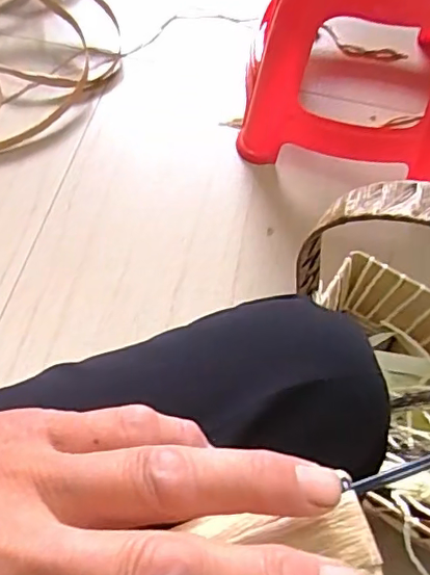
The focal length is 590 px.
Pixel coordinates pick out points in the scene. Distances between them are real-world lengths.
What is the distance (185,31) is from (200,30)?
0.091 feet

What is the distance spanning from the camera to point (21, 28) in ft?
3.408

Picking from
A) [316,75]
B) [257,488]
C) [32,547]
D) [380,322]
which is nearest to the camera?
[32,547]

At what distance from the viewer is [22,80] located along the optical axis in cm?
96.2

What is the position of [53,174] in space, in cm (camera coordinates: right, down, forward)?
(-24.6, -17.2, 89.7)

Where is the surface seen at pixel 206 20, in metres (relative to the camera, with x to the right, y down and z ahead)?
(-0.016, -0.470, 1.050)

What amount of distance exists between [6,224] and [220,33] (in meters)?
0.498

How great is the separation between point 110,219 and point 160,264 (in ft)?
0.337

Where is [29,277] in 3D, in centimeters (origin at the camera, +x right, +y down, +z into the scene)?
(-26.4, -1.5, 83.8)

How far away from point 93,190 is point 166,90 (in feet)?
0.756

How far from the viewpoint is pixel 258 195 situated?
2.982 feet

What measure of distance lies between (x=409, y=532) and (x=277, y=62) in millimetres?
594

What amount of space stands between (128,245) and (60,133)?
0.765ft

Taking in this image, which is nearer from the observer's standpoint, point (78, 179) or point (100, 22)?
point (78, 179)

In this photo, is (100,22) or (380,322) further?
(100,22)

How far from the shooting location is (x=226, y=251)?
85.9cm

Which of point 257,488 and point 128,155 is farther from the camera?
point 128,155

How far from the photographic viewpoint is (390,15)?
2.231ft

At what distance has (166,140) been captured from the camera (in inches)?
36.67

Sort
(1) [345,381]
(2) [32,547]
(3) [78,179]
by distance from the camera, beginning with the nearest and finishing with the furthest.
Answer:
(2) [32,547] < (1) [345,381] < (3) [78,179]

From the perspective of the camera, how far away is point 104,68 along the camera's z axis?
99.6 centimetres

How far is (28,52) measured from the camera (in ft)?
3.363

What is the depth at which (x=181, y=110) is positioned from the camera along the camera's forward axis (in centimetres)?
96.1
